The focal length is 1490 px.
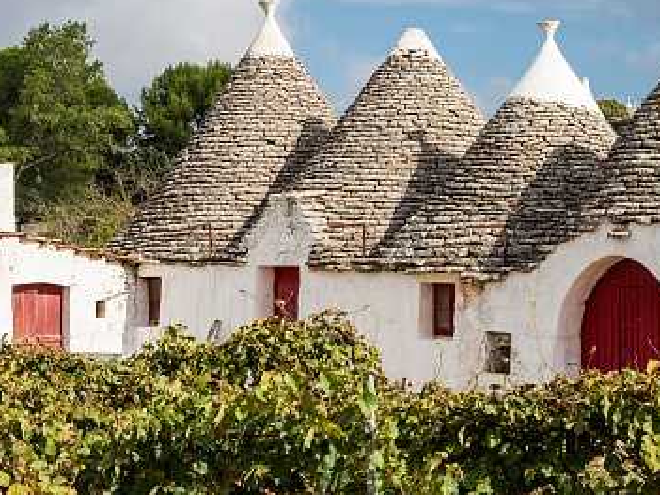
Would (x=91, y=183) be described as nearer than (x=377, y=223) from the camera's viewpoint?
No

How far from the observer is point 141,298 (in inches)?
829

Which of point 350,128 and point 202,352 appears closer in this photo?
point 202,352

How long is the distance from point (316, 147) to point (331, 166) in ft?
6.09

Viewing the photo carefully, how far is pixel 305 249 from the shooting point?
18236 mm

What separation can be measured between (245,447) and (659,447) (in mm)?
1970

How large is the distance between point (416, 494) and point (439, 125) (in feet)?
43.5

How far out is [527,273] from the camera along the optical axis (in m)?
16.1

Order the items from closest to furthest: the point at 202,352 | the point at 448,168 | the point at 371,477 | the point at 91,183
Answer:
the point at 371,477 < the point at 202,352 < the point at 448,168 < the point at 91,183

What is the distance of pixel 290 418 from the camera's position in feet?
23.1

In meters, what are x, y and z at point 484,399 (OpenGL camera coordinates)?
(0.78, -0.77, -7.54)

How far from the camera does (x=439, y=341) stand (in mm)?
16989

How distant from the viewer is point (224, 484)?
7.32m

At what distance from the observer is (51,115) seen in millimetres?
45675

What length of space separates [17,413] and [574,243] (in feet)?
29.3

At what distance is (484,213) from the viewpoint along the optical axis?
56.0 feet

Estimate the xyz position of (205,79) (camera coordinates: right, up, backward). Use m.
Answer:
(-3.95, 5.34, -47.89)

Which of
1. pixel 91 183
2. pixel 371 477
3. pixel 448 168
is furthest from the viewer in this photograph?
pixel 91 183

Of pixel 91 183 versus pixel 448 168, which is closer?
pixel 448 168

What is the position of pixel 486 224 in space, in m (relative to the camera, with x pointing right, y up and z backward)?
(1.78, 0.26, -16.93)

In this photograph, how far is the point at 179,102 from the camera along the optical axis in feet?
156

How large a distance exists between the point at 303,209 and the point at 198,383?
10.2 meters

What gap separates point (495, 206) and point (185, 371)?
7003mm
